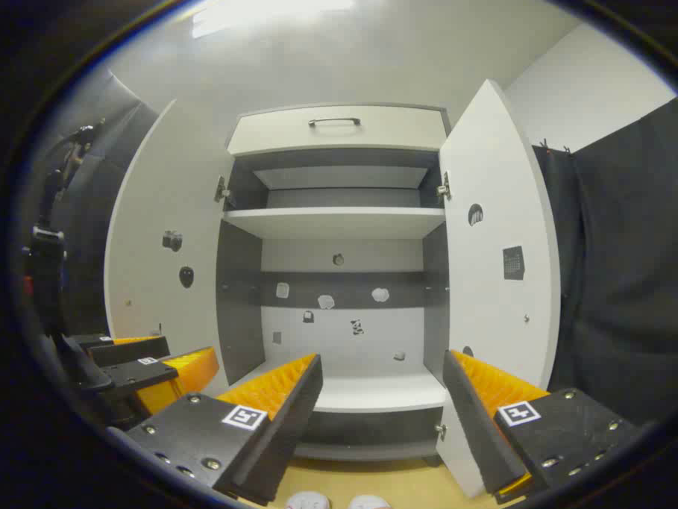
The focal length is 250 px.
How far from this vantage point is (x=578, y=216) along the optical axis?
28.06 inches

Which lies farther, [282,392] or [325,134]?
[325,134]

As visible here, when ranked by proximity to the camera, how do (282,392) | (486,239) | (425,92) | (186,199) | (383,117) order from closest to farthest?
1. (282,392)
2. (486,239)
3. (186,199)
4. (383,117)
5. (425,92)

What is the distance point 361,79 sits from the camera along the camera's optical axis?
1299 millimetres

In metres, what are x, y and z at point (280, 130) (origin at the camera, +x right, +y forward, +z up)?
(-0.152, 0.493, 0.328)

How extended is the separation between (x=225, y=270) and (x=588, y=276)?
1.385 metres

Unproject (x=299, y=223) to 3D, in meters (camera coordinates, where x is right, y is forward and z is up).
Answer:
(-0.098, 0.581, 0.085)

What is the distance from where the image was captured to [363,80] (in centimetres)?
130.3

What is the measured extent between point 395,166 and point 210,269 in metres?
0.510

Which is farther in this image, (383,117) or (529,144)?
(383,117)

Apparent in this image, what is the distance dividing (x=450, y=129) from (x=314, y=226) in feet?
1.434

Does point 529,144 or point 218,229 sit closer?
point 529,144

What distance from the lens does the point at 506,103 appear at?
195 millimetres

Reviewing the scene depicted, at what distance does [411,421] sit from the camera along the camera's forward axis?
0.467m

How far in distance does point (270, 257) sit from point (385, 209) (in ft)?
1.414

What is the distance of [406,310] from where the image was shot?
0.691 meters

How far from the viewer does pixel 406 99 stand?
4.691ft

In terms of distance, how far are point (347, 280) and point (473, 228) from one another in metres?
0.454

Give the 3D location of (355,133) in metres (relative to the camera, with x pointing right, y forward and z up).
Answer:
(0.026, 0.477, 0.306)

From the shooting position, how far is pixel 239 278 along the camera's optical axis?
23.22 inches

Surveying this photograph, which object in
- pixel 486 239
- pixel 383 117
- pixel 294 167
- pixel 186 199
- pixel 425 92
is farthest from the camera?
pixel 425 92

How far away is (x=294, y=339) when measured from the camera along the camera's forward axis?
702mm

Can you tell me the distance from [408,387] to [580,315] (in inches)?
36.48
